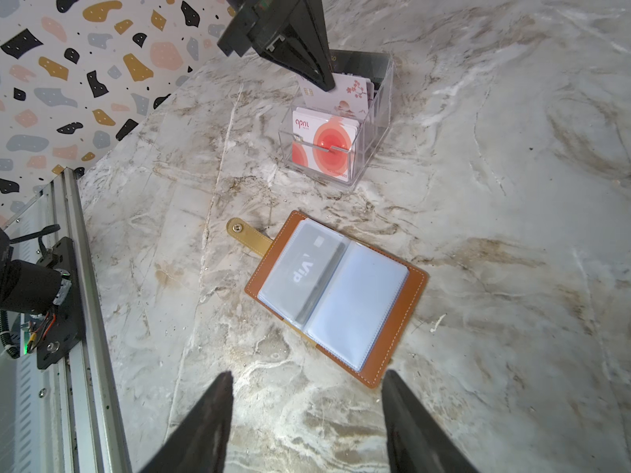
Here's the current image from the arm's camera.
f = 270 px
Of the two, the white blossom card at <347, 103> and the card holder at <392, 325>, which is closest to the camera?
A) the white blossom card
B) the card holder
B) the card holder
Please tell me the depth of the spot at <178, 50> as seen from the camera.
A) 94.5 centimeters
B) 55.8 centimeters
B) 55.8 centimeters
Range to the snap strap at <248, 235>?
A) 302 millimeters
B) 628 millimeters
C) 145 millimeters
A) 302 millimeters
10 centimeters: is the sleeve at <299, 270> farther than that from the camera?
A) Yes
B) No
A) Yes
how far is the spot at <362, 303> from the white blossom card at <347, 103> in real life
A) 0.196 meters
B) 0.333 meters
A) 0.196 meters
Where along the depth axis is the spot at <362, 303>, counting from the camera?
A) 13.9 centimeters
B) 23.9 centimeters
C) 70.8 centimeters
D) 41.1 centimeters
B) 23.9 centimeters
